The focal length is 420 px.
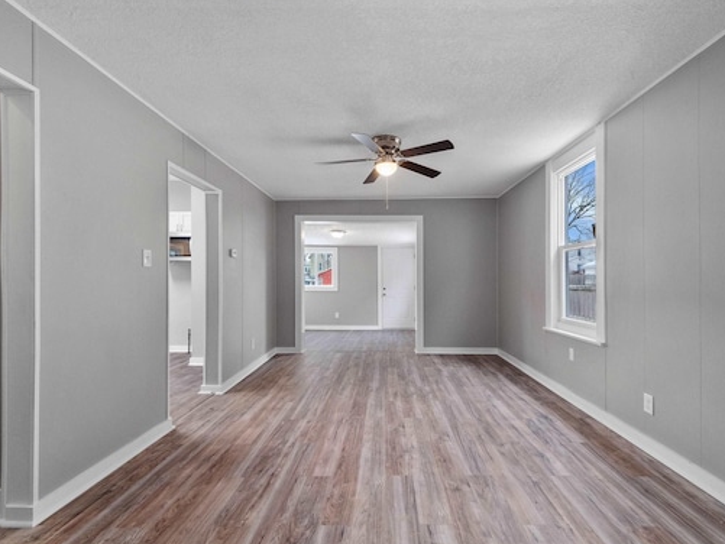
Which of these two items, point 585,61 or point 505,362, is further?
point 505,362

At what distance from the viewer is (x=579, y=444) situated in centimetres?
277

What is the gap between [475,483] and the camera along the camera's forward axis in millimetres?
2274

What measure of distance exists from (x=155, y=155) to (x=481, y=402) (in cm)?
340

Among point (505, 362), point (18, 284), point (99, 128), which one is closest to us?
point (18, 284)

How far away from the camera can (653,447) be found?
2.55 m

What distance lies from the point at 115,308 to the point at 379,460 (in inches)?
74.1

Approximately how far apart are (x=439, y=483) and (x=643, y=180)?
2.36m

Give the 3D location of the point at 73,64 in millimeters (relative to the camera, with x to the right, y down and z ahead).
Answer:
(-1527, -1099, 2368)

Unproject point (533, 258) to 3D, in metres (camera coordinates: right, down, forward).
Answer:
(2.03, -0.16, 4.86)

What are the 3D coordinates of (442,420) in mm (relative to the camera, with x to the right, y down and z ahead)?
(659, 1217, 3381)

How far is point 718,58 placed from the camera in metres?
2.08

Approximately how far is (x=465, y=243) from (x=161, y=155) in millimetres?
4420

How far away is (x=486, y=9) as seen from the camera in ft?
6.24

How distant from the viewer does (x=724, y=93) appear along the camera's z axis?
80.6 inches

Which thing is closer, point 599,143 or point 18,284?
point 18,284

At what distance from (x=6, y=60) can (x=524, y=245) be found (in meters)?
4.84

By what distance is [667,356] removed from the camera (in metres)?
2.45

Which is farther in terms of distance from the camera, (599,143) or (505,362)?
(505,362)

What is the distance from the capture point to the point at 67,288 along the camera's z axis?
7.50ft

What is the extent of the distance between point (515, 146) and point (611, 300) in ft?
5.50

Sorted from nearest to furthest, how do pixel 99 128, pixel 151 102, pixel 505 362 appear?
pixel 99 128
pixel 151 102
pixel 505 362

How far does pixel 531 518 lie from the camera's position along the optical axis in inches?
75.4
